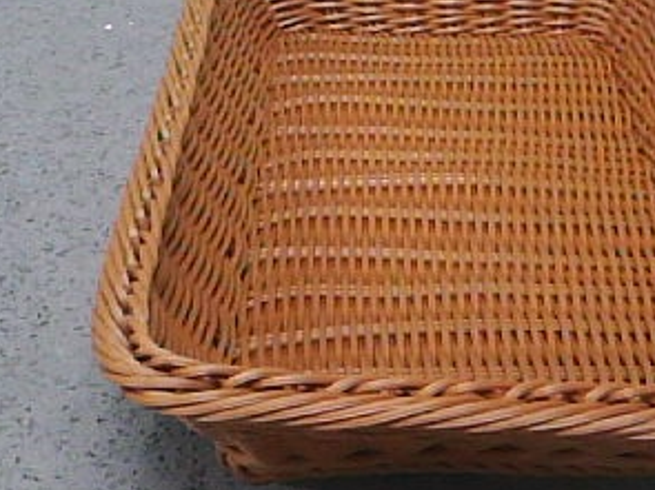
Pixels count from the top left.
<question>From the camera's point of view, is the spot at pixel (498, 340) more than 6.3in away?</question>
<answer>Yep</answer>
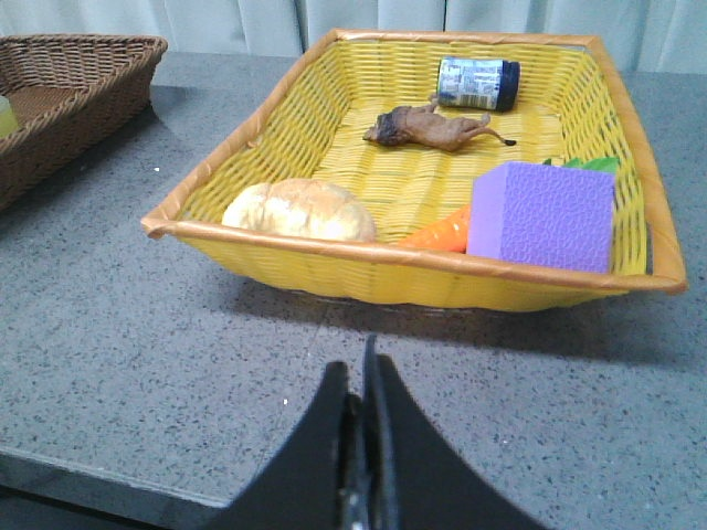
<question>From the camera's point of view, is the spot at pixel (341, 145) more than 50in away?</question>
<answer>Nope</answer>
